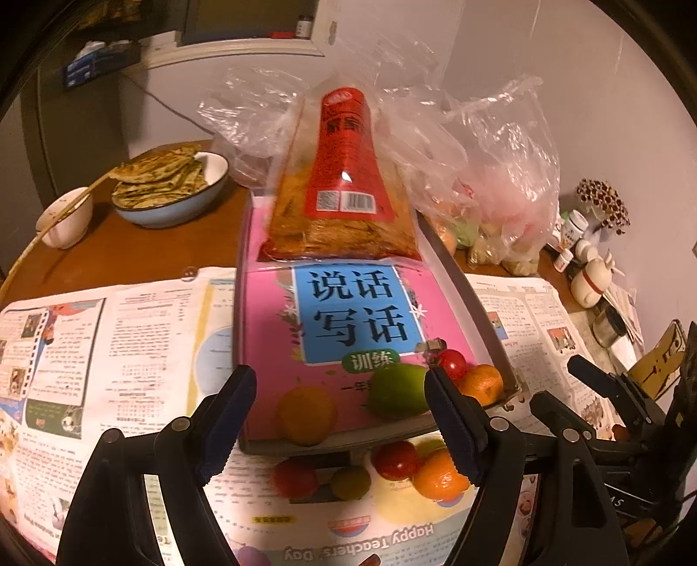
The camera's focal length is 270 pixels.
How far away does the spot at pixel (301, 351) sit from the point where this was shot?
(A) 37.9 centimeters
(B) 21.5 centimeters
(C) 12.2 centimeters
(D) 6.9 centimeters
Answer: B
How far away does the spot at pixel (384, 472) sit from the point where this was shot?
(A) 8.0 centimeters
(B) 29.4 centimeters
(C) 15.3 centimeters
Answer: C
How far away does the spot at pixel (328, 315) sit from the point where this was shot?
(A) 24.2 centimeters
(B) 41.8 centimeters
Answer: A
